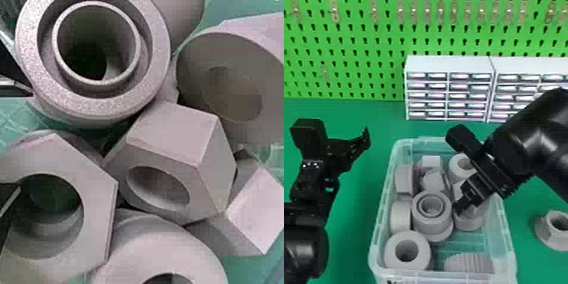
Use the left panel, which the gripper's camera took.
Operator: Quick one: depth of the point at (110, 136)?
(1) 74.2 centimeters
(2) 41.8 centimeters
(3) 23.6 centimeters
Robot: (3)
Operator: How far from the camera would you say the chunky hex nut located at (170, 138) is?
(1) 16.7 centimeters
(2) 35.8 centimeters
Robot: (1)
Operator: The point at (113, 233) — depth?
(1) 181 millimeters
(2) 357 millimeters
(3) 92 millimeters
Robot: (1)
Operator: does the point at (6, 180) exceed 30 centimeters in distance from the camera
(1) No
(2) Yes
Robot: (1)
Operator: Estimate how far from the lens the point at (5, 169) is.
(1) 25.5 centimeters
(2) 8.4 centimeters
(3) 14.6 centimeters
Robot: (3)
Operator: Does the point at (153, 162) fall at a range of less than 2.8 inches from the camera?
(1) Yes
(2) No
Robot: (2)
